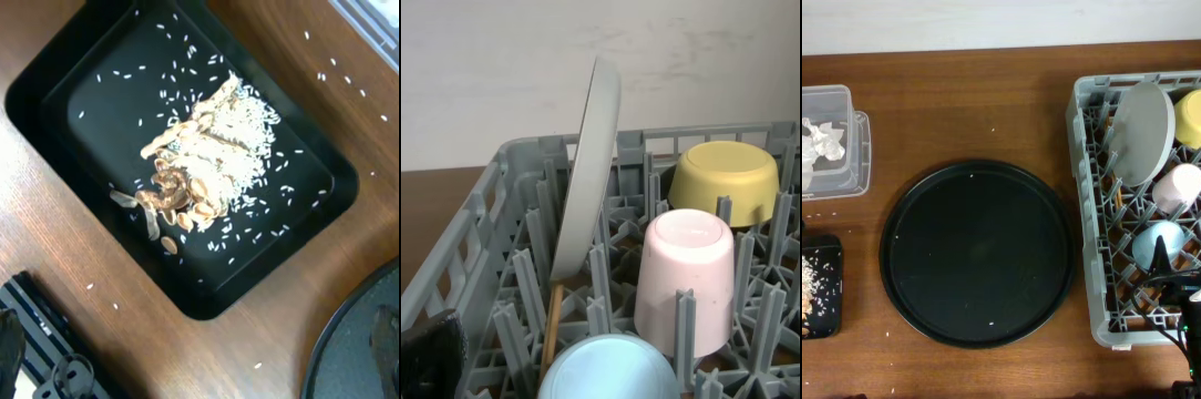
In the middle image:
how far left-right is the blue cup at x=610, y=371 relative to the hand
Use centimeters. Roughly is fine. 1 cm left
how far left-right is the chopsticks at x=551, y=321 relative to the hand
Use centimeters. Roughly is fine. 7 cm left
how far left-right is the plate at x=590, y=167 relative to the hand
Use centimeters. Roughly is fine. 3 cm left
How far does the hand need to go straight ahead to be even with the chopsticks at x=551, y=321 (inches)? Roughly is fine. 6 in
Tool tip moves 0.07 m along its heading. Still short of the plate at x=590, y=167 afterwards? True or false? True
